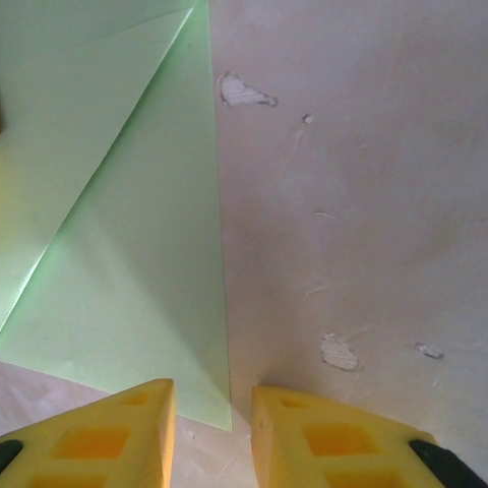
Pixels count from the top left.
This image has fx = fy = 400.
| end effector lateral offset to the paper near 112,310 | 2.8 cm to the left |
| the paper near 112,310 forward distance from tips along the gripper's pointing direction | 2.2 cm |
